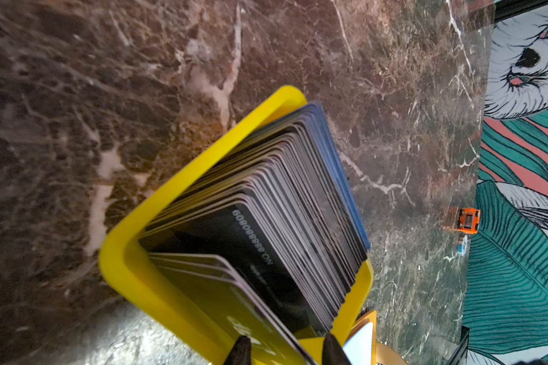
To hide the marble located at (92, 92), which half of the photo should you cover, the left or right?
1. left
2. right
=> 1
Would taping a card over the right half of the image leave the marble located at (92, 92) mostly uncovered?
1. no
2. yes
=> 2
